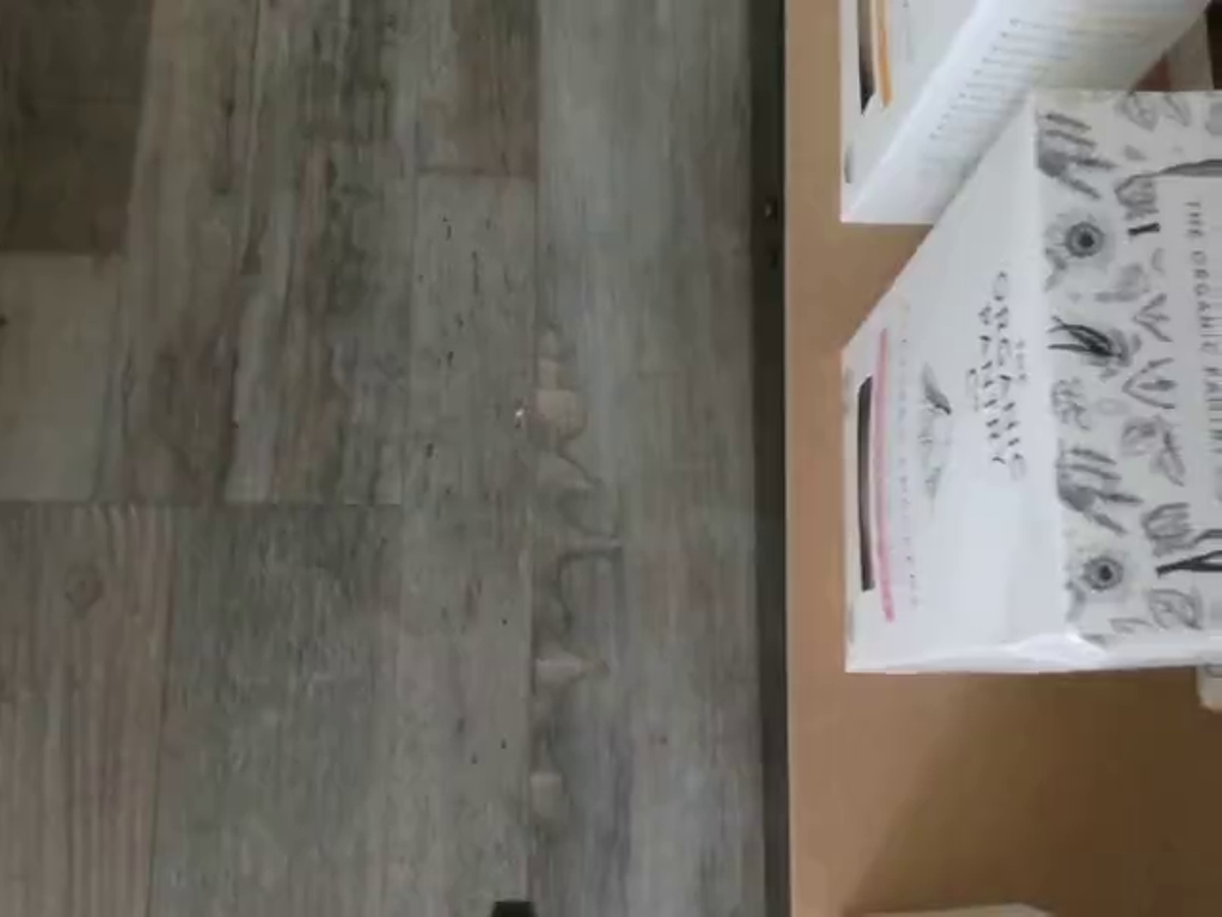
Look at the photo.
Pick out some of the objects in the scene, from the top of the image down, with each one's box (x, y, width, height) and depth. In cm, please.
1. white box: [840, 0, 367, 224], 34.6 cm
2. white box: [844, 92, 378, 579], 24.5 cm

